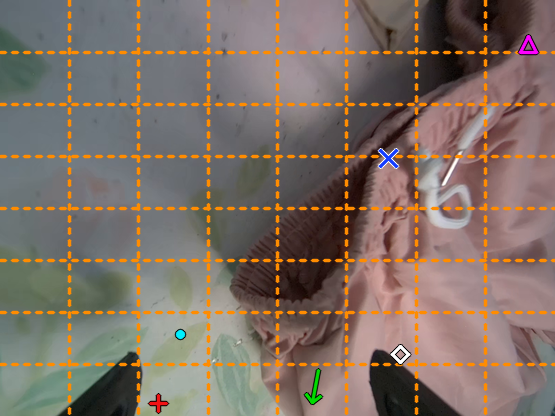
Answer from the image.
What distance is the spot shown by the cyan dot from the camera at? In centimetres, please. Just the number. 12
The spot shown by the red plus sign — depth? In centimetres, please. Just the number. 12
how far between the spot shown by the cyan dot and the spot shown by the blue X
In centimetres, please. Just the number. 13
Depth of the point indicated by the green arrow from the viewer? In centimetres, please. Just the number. 11
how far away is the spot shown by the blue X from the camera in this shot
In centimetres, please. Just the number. 12
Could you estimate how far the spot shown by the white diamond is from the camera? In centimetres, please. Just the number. 22
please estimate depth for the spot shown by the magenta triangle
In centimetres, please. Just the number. 12
